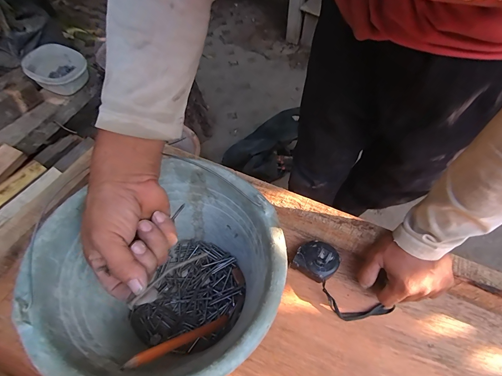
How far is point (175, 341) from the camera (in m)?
0.30
